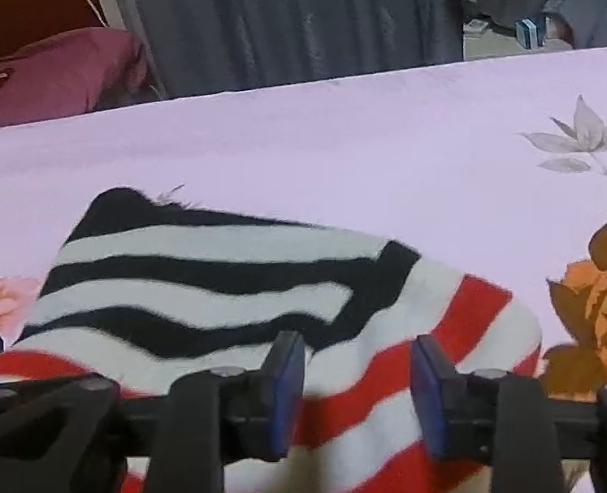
direct distance the surface at (15, 270)–the surface at (395, 467) (cm):
29.2
the surface at (535, 106) to the surface at (252, 2) dist (cm):
120.6
the surface at (67, 2) to the surface at (44, 422) dist (cm):
170.4
depth to the surface at (15, 270) (cm):
35.8
